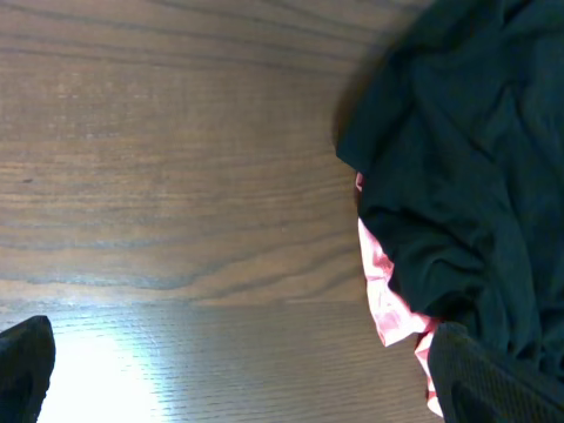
<question>Work out how far the spot at pixel (45,127) is from the black garment at (490,176). Tell me briefly.</question>
<answer>Best guess: 34.9 centimeters.</answer>
<question>Work out how far the spot at pixel (340,275) is from the spot at pixel (380,199). Tell me briefly.</question>
<answer>Best guess: 7.2 centimeters.</answer>
<question>Work out how far the spot at pixel (284,337) is from the spot at pixel (109,323). Tell me briefly.</question>
<answer>Best guess: 14.2 centimeters.</answer>
<question>Work out how far the spot at pixel (194,212) is from the spot at pixel (148,255). Tell me briefly.</question>
<answer>Best guess: 5.0 centimeters.</answer>
<question>distance camera the spot at pixel (340,275)
Tell me briefly.</question>
<answer>33.0 centimeters.</answer>
<question>For this image, determine the depth of the spot at pixel (380,199). Tell me briefly.</question>
<answer>Approximately 31.1 centimeters.</answer>
